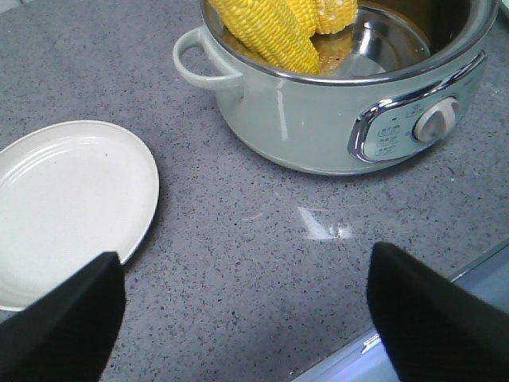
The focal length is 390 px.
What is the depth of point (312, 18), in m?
0.371
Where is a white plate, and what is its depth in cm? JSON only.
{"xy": [80, 179], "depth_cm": 40.5}
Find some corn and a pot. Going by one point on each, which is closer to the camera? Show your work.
Corn: at (266, 25), depth ≈ 30.4 cm
Pot: at (403, 85), depth ≈ 27.1 cm
Comparison: 27.1 < 30.4
Answer: pot
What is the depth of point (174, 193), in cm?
39.4
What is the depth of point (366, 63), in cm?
41.5
